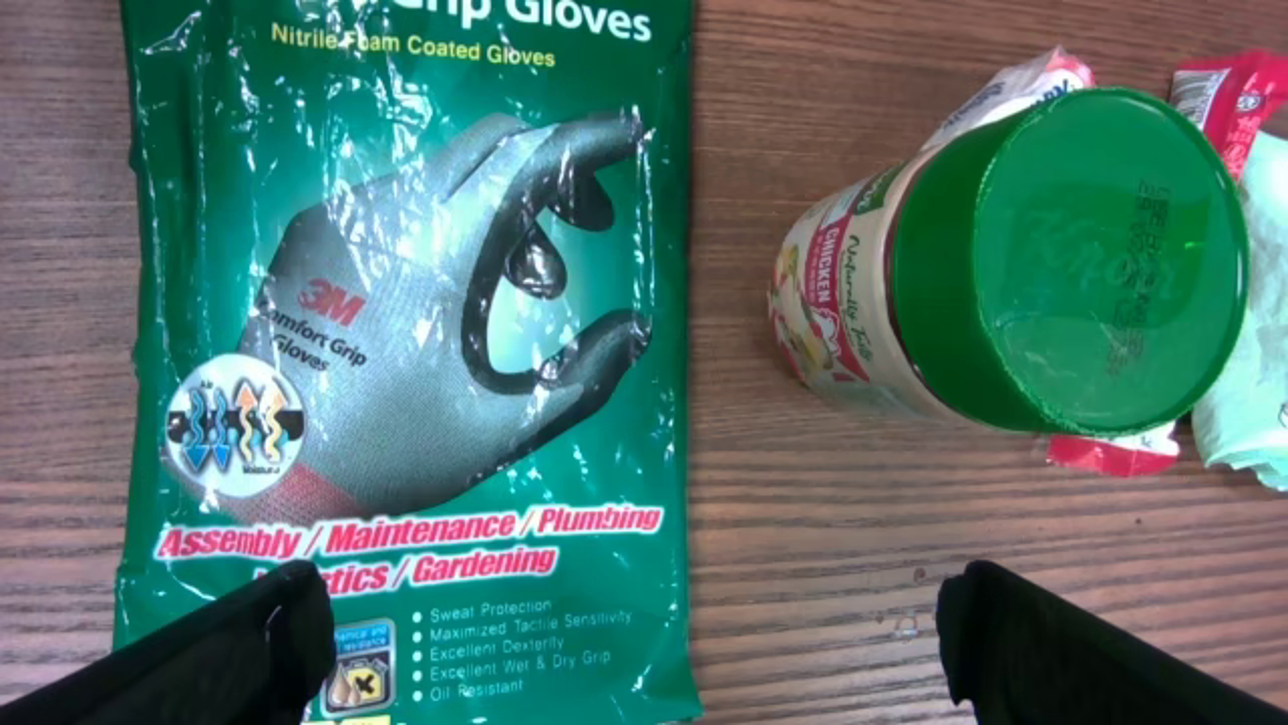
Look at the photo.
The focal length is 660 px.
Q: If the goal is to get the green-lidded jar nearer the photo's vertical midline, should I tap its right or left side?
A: Right
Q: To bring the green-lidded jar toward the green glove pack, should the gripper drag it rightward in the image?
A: No
